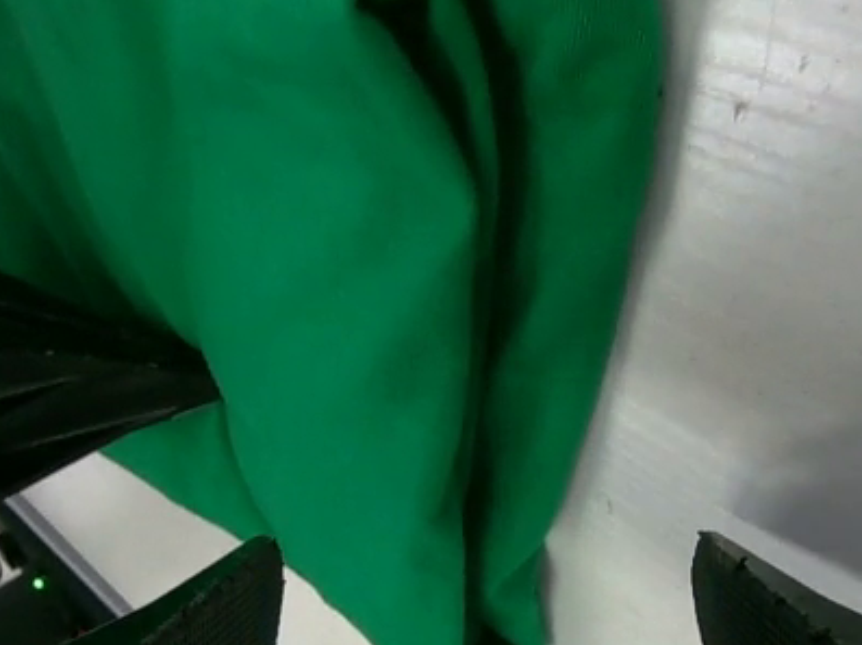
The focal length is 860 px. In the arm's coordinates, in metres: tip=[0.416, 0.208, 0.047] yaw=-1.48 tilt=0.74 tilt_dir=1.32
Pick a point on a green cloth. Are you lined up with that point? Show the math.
Green cloth: pixel (328, 135)
Going straight down, the gripper lands at: (583, 452)
Offset right in the picture ≈ -0.040 m
Offset up in the picture ≈ 0.059 m
Picture right, in the arm's axes = (cos(yaw), sin(yaw)) = (cos(-1.48), sin(-1.48)) = (0.091, -0.996)
Picture up, in the arm's axes = (-sin(yaw), cos(yaw)) = (0.996, 0.091)
Move = offset right × picture right + offset up × picture up = -0.040 × (0.091, -0.996) + 0.059 × (0.996, 0.091) = (0.055, 0.045) m
Target = tip + move = (0.416, 0.208) + (0.055, 0.045) = (0.471, 0.253) m
Distance to move = √(0.055² + 0.045²) = 0.071 m
Lined up (within 0.02 m)? 0.071 ≥ 0.02, so no
